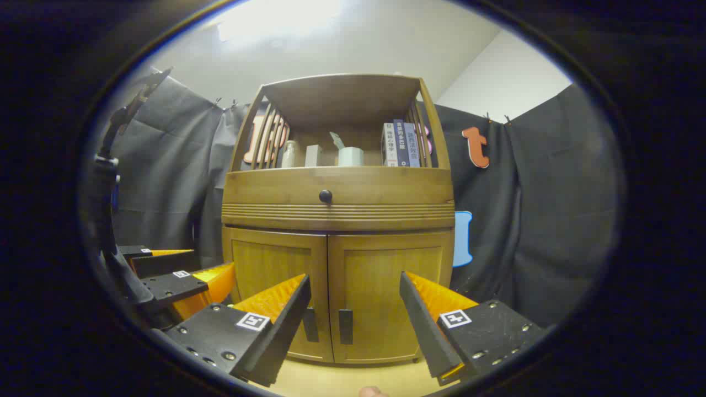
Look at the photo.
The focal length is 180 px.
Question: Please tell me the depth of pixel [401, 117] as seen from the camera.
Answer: roughly 28.0 inches

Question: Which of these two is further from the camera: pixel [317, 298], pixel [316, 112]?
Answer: pixel [316, 112]

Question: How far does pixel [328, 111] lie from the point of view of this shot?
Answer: roughly 26.9 inches

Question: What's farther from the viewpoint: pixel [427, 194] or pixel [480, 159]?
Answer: pixel [480, 159]

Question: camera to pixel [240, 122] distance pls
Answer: roughly 29.2 inches

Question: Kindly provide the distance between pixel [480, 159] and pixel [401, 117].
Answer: roughly 20.8 inches

